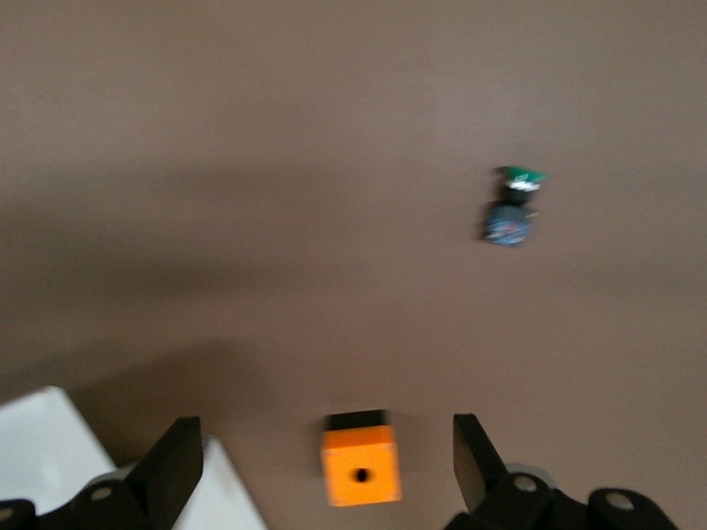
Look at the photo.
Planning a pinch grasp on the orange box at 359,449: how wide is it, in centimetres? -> 8
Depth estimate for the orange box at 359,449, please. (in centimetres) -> 46
